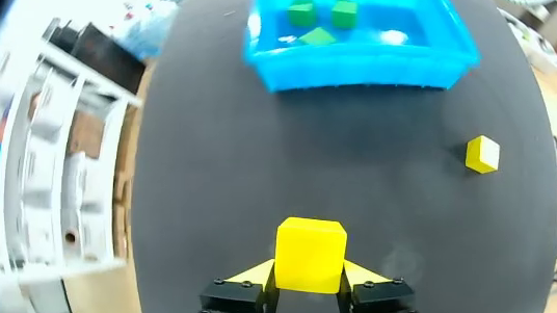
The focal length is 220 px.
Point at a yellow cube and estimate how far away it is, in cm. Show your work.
Location: (310, 243)
Endpoints: (275, 251), (343, 259)
Size in pixels = √((343 − 275)² + (259 − 251)²) = 68 px
Actual size ≈ 3.2 cm
Distance = focal length × actual size ÷ size in pixels = 220 × 3.2 ÷ 68 = 10.4 cm
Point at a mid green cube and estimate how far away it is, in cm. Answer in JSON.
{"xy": [302, 15], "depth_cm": 21.5}
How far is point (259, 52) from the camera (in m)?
0.16
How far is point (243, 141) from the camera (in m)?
0.23
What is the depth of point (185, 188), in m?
0.23
